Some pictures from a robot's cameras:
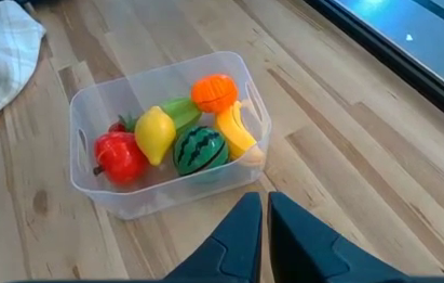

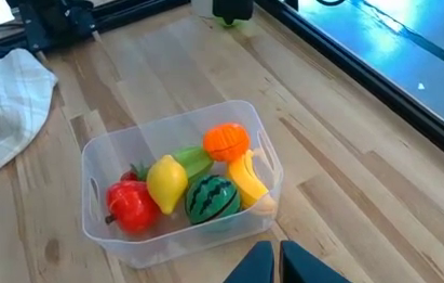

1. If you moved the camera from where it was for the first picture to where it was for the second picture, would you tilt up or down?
up
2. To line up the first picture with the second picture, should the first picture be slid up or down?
down
